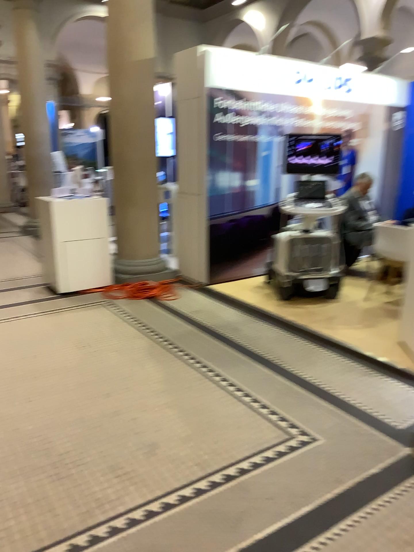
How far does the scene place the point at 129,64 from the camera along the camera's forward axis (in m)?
4.92

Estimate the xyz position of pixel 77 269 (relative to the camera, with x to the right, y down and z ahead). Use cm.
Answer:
(-138, 0, 491)

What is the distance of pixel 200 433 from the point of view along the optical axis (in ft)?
7.95

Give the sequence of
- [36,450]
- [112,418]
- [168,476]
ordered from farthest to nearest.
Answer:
[112,418], [36,450], [168,476]

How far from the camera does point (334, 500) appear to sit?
1.96 metres

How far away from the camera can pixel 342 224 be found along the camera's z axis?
4422 millimetres

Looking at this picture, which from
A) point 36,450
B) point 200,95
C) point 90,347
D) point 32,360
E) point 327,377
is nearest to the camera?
point 36,450

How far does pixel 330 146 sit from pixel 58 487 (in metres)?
3.71

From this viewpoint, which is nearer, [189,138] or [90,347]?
[90,347]

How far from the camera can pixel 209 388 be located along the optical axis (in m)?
2.90

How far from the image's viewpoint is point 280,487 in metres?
2.03

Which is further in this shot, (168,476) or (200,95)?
(200,95)

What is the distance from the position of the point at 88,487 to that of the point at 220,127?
3.77 metres

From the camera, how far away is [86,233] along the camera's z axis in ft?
16.1

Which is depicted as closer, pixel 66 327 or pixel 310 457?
pixel 310 457

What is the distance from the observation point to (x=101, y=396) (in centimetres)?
280

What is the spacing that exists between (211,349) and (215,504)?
1.60 metres

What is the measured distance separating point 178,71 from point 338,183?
6.56ft

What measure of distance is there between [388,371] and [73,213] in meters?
3.36

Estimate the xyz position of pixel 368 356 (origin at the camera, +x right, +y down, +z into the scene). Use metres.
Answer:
(1.18, 0.62, 3.33)

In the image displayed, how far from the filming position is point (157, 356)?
11.1 ft

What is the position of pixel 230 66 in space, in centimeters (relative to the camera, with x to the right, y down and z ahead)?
(26, -212, 477)

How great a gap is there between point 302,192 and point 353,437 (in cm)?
266
